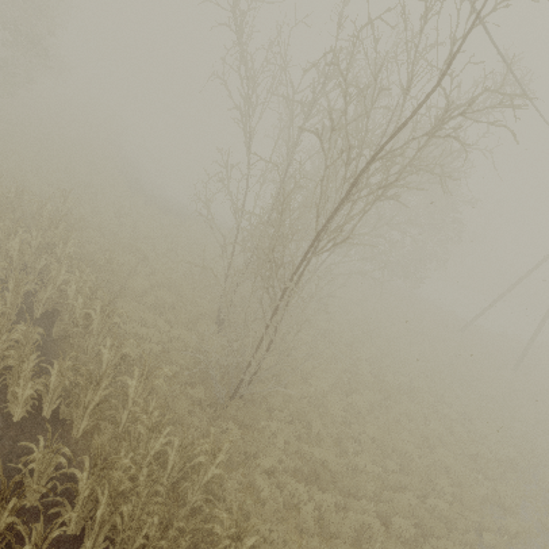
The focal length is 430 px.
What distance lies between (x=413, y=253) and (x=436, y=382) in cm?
1358

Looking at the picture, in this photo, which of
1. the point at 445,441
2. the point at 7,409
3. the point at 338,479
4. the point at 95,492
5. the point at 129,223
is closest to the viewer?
the point at 95,492

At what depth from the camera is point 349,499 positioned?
34.8 ft

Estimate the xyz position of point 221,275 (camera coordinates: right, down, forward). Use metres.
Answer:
(-2.49, 0.01, 19.45)

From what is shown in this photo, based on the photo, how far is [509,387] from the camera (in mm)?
23624

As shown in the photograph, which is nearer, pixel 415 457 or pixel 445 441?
pixel 415 457

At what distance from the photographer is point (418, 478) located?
12.4 metres

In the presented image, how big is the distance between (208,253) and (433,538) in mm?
15109

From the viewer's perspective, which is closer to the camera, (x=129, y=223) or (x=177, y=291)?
(x=177, y=291)

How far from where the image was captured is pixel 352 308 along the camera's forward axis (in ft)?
77.1

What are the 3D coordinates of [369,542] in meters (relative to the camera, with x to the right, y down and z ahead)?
(2.03, 5.89, 10.05)

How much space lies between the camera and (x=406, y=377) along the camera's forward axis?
17975mm

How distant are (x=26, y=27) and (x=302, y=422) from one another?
28.0 m

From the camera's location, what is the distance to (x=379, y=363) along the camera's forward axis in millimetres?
18217

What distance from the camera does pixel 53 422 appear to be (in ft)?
28.8

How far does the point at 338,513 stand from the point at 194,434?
365 cm

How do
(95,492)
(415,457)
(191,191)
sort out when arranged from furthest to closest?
1. (191,191)
2. (415,457)
3. (95,492)

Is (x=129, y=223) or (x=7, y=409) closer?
(x=7, y=409)

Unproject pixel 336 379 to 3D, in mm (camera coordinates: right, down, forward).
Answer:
(2061, 3627, 15556)

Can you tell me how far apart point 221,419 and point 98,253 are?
8.72 metres

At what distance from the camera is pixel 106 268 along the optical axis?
46.9 ft

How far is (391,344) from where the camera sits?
2180cm
